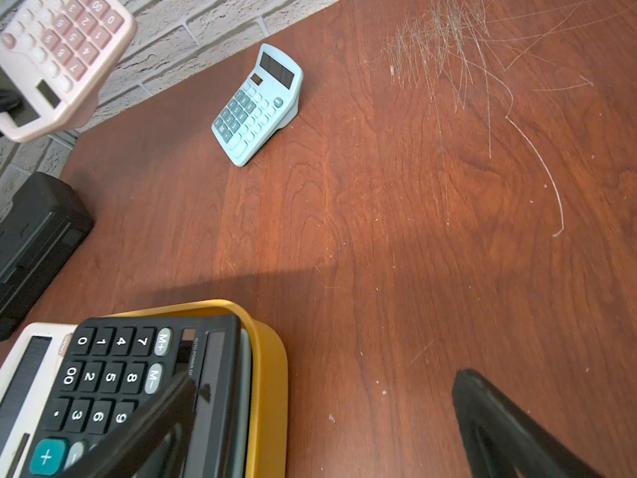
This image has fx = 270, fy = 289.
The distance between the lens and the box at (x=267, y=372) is 0.192 m.
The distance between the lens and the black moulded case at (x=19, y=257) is 0.426 m.
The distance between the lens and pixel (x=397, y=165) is 0.278 m.
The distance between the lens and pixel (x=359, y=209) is 0.275 m.
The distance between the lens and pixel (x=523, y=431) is 0.069 m.
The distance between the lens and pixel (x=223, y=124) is 0.409 m.
